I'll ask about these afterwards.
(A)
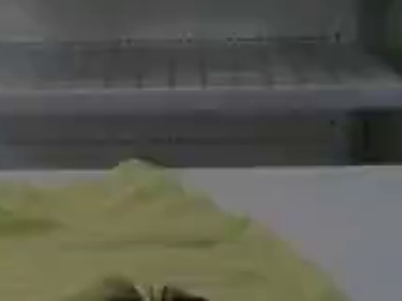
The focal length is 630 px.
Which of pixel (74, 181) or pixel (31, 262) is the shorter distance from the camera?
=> pixel (31, 262)
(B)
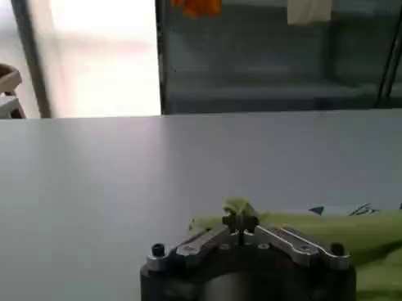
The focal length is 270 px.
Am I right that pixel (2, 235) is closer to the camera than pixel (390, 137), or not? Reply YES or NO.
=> YES
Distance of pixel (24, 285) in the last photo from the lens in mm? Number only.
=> 212
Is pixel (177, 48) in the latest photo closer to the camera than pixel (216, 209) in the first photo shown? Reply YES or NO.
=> NO
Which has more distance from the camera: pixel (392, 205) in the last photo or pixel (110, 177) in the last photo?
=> pixel (110, 177) in the last photo
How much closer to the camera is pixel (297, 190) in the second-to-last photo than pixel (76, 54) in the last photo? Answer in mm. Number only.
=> 1069
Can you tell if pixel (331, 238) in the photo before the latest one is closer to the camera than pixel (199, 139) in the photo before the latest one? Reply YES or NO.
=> YES
